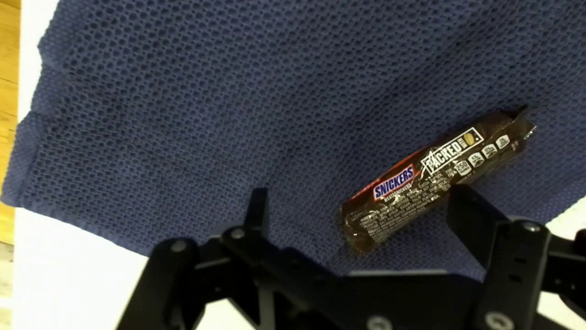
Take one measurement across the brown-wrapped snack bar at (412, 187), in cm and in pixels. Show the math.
True size: about 12.8 cm
Endpoints: (344, 233), (524, 115)
Apparent size = sqrt((524 - 344)^2 + (233 - 115)^2) = 215 px
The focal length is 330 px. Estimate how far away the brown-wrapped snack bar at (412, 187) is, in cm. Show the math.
Distance from the camera = focal length * true size / apparent size = 330 * 12.8 / 215 = 19.6 cm
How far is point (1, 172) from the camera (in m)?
1.202
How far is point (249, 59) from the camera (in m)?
0.195
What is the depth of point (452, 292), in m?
0.086
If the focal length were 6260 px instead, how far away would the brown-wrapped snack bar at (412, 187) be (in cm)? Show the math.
Distance from the camera = focal length * true size / apparent size = 6260 * 12.8 / 215 = 372.7 cm
